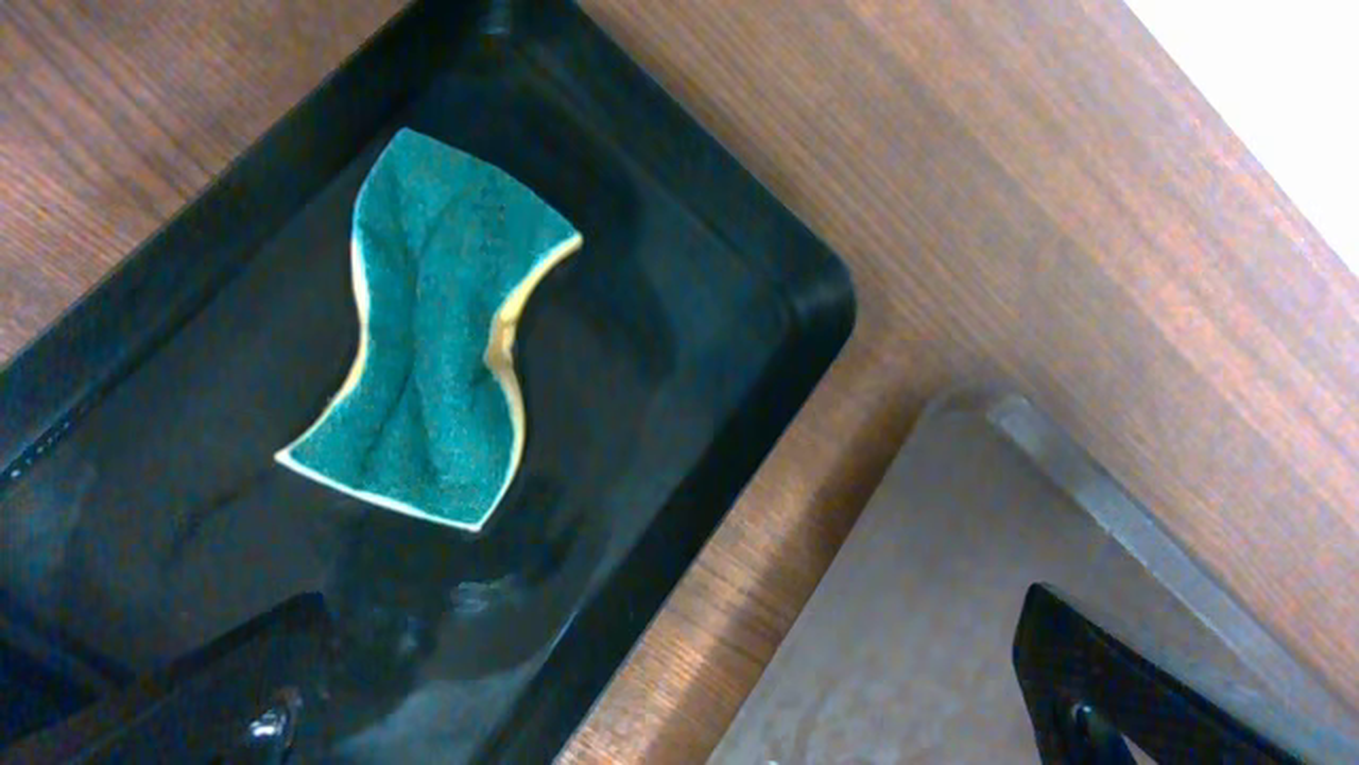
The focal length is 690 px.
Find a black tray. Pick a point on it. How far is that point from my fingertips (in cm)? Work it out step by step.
Where the fingertips would meet: pixel (674, 628), depth ≈ 9.5 cm
Black tray: pixel (686, 326), depth ≈ 28.2 cm
Forward = object depth − fingertip depth = 28.2 − 9.5 = 18.7 cm
Right of the fingertips ≈ 0.3 cm
Down from the fingertips ≈ -5.7 cm
Distance = √(forward² + right² + down²) = √(18.7² + 0.3² + (-5.7)²) = 19.6 cm
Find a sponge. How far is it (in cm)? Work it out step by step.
Position in the image: (413, 445)
Edge pixels: (383, 506), (490, 166)
Size in pixels = √((490 − 383)² + (506 − 166)²) = 356 px
Real size ≈ 11.6 cm
Distance from the camera = focal length × real size / size in pixels = 690 × 11.6 / 356 = 22.5 cm
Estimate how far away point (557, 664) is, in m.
0.251
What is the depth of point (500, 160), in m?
0.263
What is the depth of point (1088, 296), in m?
0.365
